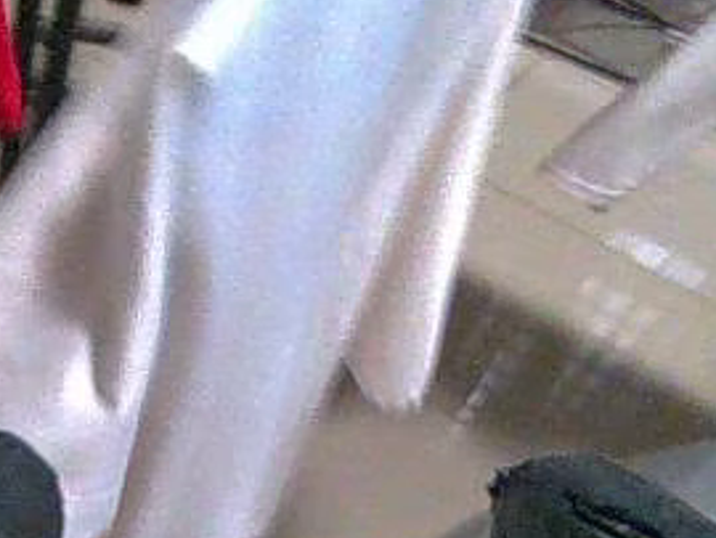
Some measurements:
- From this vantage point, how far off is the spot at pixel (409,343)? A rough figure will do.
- 24 in
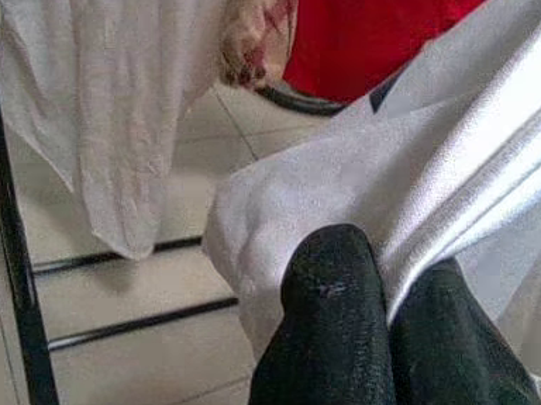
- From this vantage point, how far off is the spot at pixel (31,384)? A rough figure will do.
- 31 in
